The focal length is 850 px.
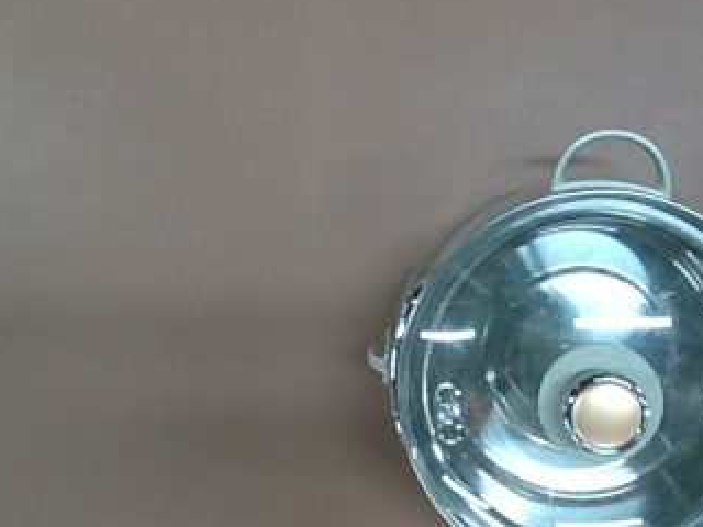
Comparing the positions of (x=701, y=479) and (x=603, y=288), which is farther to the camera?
(x=603, y=288)

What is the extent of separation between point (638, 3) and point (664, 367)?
0.263 meters

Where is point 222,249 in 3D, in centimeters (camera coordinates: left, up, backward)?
(9.4, 1.0, -66.2)

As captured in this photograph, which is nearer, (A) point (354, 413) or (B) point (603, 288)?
(B) point (603, 288)

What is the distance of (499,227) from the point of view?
0.499 metres

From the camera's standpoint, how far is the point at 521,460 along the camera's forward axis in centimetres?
54.8

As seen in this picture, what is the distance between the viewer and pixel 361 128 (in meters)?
0.637

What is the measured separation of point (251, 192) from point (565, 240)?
0.238 meters

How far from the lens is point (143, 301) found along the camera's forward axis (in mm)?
676

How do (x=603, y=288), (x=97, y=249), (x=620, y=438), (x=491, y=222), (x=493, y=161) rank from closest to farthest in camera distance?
(x=620, y=438) → (x=491, y=222) → (x=603, y=288) → (x=493, y=161) → (x=97, y=249)

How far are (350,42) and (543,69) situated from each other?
0.469ft

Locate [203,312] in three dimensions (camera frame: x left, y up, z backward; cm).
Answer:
(11.0, -3.8, -66.8)

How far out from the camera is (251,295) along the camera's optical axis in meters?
0.661

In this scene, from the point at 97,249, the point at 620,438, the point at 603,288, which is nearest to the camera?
the point at 620,438

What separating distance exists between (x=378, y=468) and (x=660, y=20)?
1.295 ft

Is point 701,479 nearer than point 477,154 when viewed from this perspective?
Yes

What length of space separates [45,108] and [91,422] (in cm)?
24.2

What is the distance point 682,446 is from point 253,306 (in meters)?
0.329

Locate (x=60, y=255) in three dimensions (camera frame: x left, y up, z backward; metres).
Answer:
(0.218, 0.005, -0.684)

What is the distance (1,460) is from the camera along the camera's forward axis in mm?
705

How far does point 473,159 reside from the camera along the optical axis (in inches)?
24.59

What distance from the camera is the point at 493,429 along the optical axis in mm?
538

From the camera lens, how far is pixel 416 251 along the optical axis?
0.637 metres
